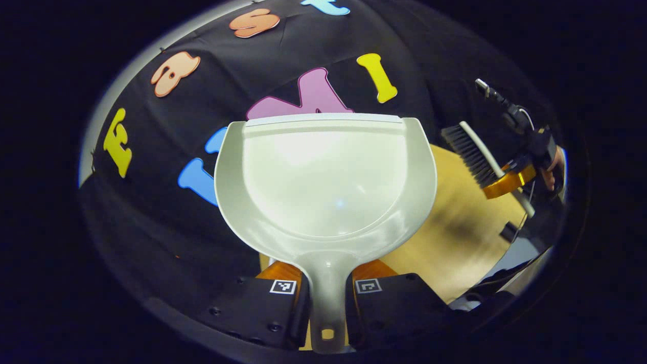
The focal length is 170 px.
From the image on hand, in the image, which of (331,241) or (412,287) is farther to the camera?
(331,241)

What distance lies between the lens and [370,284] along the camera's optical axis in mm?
69

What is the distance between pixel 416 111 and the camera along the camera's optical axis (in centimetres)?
64.5

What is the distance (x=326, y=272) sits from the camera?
0.315 feet

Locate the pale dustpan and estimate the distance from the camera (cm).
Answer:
[323, 176], 15.4 cm

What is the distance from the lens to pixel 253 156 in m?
0.158

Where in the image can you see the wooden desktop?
(456, 237)

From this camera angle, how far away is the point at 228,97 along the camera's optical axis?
0.522 meters

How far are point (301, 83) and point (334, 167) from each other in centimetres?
63.0

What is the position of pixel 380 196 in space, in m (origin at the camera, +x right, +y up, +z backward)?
(0.055, -0.015, -0.149)

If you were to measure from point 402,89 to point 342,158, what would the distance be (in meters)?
0.703

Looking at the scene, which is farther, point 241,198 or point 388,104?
point 388,104

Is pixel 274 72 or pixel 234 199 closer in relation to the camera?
pixel 234 199

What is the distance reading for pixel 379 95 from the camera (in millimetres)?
607

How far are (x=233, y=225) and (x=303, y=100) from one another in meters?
0.668

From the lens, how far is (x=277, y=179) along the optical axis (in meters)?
0.154

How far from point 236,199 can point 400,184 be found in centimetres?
15.8

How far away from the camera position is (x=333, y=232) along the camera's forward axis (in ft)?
0.466

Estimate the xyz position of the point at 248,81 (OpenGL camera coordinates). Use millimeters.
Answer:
(-319, 486, -514)
